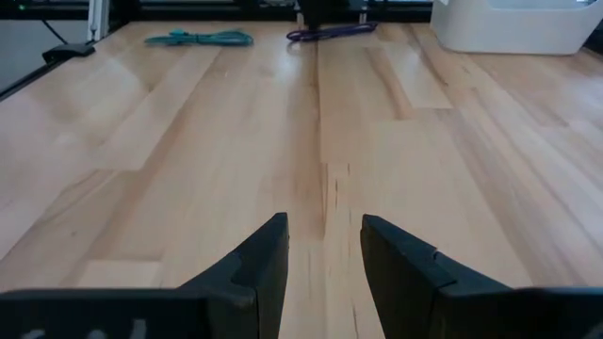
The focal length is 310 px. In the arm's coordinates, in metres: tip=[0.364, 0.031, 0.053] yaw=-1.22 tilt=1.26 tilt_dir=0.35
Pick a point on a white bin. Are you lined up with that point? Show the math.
White bin: pixel (482, 26)
Where the gripper would land if it went straight down: (319, 316)
Gap right in the picture ≈ 0.228 m
Gap up in the picture ≈ 0.351 m
Picture right, in the arm's axes = (cos(yaw), sin(yaw)) = (cos(-1.22), sin(-1.22)) = (0.344, -0.939)
Picture up, in the arm's axes = (-sin(yaw), cos(yaw)) = (0.939, 0.344)
Move = gap right × picture right + gap up × picture up = 0.228 × (0.344, -0.939) + 0.351 × (0.939, 0.344) = (0.408, -0.093) m
Target = tip + move = (0.364, 0.031) + (0.408, -0.093) = (0.772, -0.062) m
Distance to move = √(0.408² + (-0.093)²) = 0.418 m
Lined up (within 0.02 m)? 0.418 ≥ 0.02, so no
